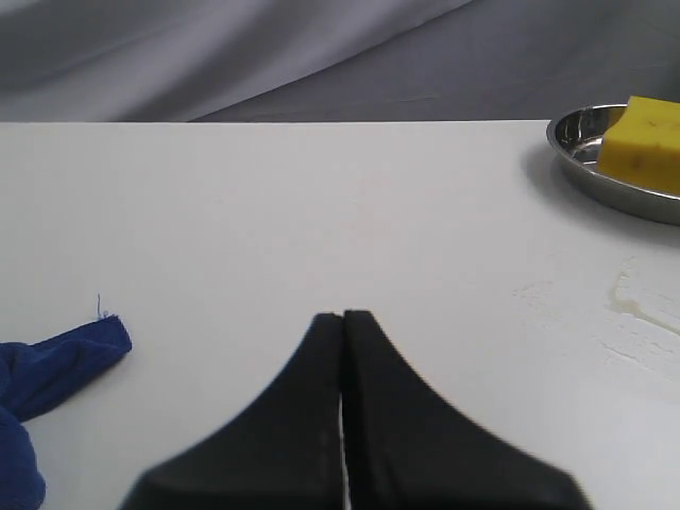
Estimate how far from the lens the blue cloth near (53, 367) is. Its depth is about 12.4 in.
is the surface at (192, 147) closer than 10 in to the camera nope
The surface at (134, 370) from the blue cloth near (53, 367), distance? About 1.8 in.
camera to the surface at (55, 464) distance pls About 11.2 in from the camera.
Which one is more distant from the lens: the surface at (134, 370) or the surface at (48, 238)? The surface at (48, 238) is the farther one.
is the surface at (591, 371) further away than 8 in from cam yep
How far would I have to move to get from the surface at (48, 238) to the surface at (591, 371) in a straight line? approx 17.6 in
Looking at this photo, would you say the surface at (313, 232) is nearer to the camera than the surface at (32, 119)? yep
